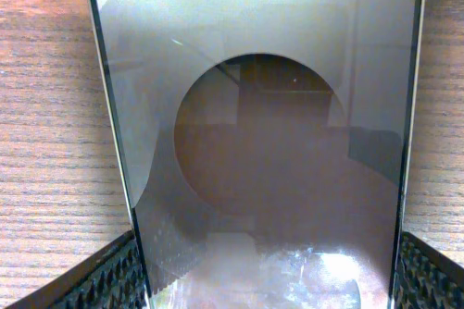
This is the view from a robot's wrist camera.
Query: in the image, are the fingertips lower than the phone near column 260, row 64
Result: yes
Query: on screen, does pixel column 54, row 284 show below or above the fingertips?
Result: below
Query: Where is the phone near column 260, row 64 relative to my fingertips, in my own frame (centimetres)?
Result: 0.3 to the left, 5.7 up, 0.5 forward
